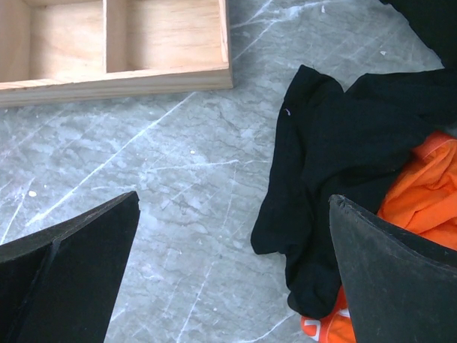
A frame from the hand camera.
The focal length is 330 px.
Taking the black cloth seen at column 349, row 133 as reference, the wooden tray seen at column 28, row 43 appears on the left side in the photo.
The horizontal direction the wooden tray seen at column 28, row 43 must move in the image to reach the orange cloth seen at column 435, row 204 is right.
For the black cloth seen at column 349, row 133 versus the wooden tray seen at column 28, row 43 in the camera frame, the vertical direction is down.
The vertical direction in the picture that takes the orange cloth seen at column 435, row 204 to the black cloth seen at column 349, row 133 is up.
